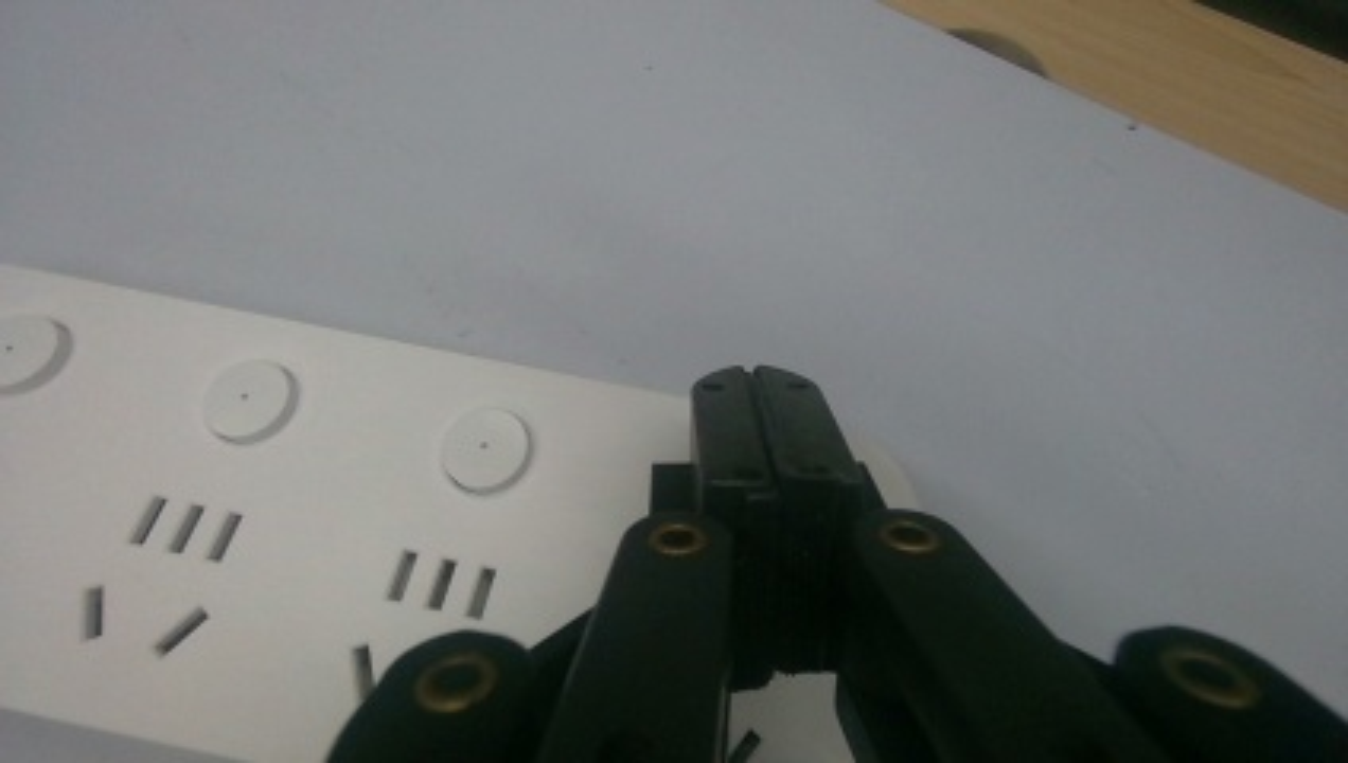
Query: What would you say the width of the round button at (484, 453) is? I need it in millimeters. Leave out the unit.
Result: 14
Query: Taking depth into account, what's the distance between the round button at (484, 453) and the white power strip at (300, 497)? I need it in millimeters. Leave out the unit.
Result: 29
Query: I'd like the distance from the camera to the white power strip at (300, 497). I need it in millimeters. Leave out the unit.
Result: 109
